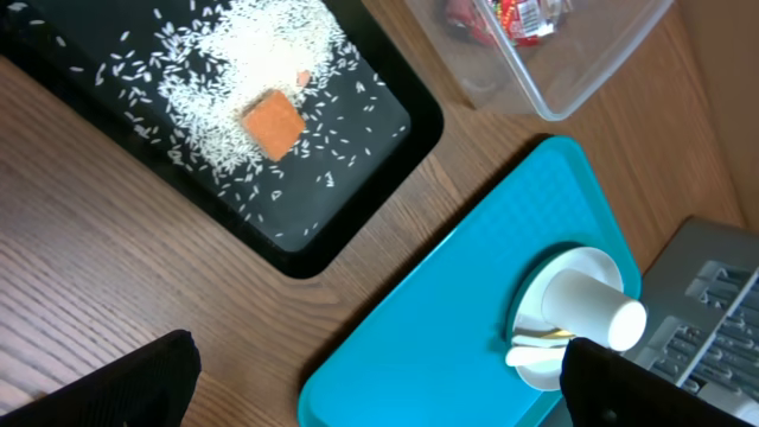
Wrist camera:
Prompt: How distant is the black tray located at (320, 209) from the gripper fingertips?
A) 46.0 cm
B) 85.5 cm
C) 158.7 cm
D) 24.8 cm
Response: D

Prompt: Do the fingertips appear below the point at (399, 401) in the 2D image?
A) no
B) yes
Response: A

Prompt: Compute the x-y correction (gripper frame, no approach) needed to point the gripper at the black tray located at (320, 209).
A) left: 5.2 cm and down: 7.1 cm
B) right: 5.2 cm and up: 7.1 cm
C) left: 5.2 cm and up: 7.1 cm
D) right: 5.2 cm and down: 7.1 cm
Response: A

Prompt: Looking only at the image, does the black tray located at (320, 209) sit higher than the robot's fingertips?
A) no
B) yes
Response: B

